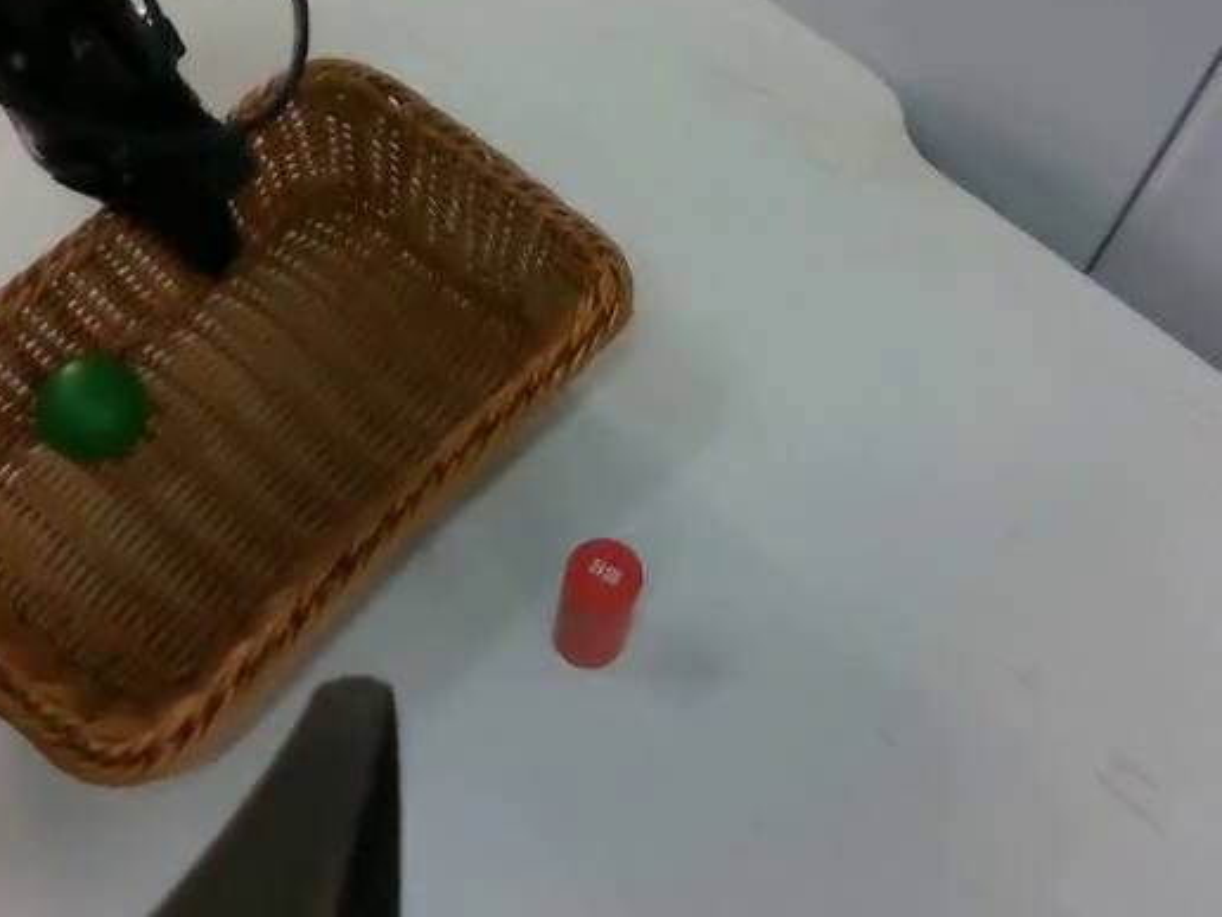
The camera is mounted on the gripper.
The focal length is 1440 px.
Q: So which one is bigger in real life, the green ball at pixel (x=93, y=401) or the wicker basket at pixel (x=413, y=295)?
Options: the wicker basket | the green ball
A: the wicker basket
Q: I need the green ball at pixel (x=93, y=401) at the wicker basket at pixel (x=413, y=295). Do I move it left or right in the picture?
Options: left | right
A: right
